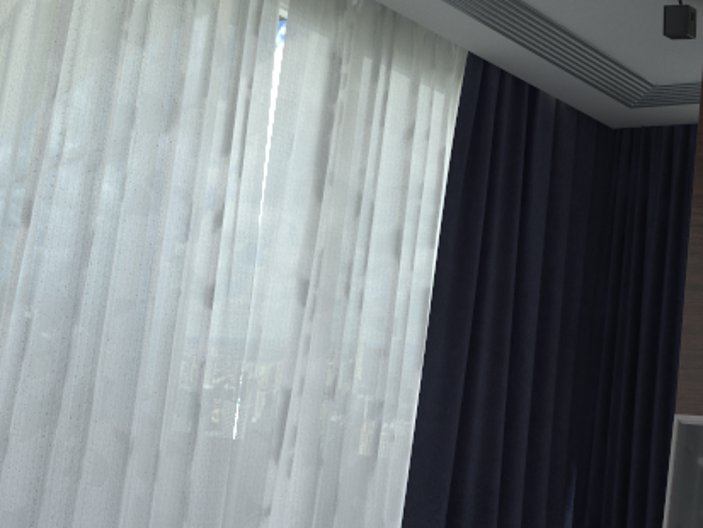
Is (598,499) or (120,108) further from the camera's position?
(598,499)

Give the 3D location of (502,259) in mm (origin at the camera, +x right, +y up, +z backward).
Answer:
(593, 17, -5868)

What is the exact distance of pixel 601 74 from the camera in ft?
18.7

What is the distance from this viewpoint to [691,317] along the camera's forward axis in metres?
4.55

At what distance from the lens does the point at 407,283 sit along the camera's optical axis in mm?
5434

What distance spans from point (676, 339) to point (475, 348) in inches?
38.7

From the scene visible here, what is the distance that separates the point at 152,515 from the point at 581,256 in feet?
8.26

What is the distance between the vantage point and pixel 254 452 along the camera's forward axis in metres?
4.85

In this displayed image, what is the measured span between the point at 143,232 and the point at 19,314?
477 millimetres

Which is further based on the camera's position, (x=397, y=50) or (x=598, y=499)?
(x=598, y=499)

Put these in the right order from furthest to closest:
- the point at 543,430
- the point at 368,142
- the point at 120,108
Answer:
1. the point at 543,430
2. the point at 368,142
3. the point at 120,108

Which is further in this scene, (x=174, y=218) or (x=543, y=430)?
(x=543, y=430)

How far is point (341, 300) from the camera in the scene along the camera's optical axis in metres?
5.10

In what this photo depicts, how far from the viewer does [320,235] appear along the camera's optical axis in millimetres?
5064

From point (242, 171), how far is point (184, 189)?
28cm

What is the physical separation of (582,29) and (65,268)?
2.04m

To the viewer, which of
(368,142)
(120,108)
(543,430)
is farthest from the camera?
(543,430)

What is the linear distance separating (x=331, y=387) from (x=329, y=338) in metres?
0.17

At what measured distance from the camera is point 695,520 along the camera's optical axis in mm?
4393

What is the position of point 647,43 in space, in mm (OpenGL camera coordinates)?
(1054, 788, -5276)

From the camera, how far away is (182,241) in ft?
15.0

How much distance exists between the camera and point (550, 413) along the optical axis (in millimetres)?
6080

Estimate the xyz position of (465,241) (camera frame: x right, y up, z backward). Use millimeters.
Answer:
(433, 87, -5694)
